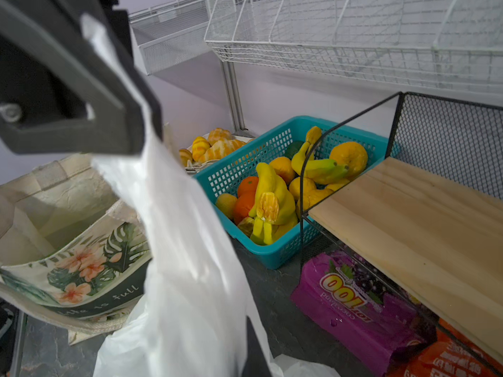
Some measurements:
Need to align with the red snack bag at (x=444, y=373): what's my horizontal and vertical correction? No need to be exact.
right 212 mm and down 166 mm
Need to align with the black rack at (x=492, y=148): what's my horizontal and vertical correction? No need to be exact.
right 268 mm and up 17 mm
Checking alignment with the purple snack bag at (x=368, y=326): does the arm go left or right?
right
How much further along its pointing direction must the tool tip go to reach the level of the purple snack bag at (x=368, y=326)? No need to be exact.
~112 mm
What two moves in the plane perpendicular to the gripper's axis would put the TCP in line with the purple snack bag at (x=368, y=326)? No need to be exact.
right 157 mm and down 156 mm
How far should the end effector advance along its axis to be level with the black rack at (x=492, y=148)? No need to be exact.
~169 mm
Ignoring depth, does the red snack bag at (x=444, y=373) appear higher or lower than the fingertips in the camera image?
lower
